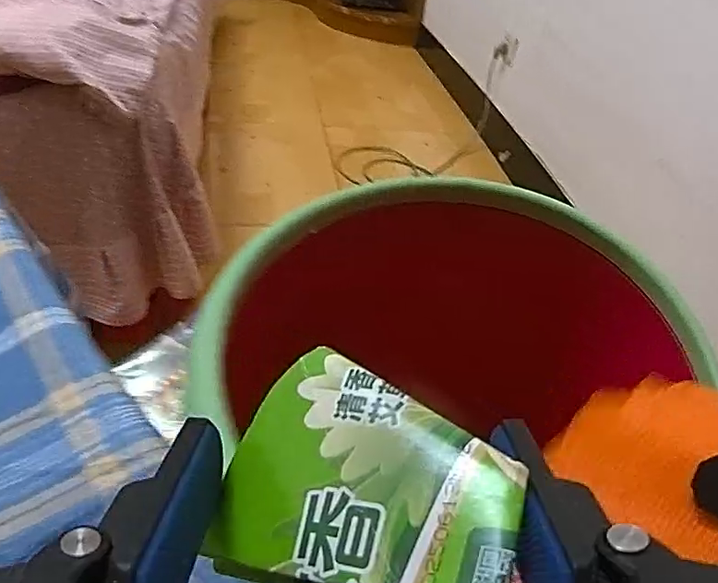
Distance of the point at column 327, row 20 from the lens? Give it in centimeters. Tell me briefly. Somewhere near 238.1 cm.
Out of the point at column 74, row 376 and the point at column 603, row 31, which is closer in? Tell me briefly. That's the point at column 74, row 376.
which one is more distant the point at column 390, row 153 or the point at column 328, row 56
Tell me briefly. That's the point at column 328, row 56.
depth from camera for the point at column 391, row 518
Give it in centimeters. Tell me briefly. 9.3 cm or so.
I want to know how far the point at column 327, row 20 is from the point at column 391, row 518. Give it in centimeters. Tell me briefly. Around 262.2 cm.
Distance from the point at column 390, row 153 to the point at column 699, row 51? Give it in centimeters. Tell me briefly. They're about 90.9 cm apart.
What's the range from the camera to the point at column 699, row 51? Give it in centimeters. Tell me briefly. It's about 80.1 cm away.
